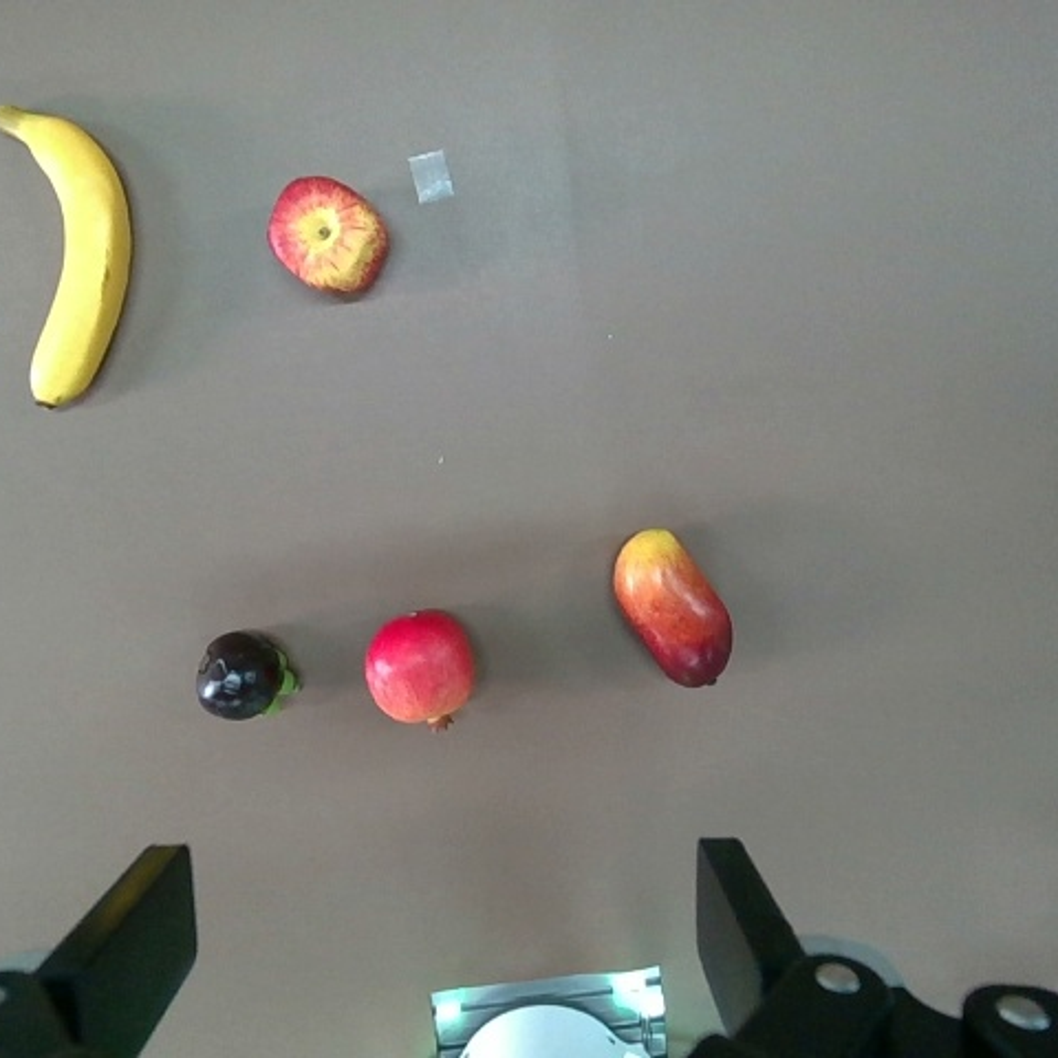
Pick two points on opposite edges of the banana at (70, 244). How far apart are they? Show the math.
True span: about 16.8 cm
Edges: (51, 116), (92, 382)
Apparent span = sqrt((92 - 51)^2 + (382 - 116)^2) = 269 px
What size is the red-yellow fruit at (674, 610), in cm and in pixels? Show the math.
True span: about 11.2 cm
Edges: (628, 542), (717, 673)
Apparent span = sqrt((717 - 628)^2 + (673 - 542)^2) = 158 px
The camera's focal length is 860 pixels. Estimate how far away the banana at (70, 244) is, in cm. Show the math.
Depth = focal length * true span / apparent span = 860 * 16.8 / 269 = 53.7 cm
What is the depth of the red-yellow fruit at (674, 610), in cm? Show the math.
Depth = focal length * true span / apparent span = 860 * 11.2 / 158 = 61.0 cm
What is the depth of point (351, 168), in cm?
56.6
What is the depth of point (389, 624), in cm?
60.9
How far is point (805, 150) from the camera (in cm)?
56.7
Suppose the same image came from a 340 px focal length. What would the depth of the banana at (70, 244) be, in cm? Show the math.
Depth = focal length * true span / apparent span = 340 * 16.8 / 269 = 21.2 cm
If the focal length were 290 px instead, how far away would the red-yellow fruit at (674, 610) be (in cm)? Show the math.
Depth = focal length * true span / apparent span = 290 * 11.2 / 158 = 20.6 cm
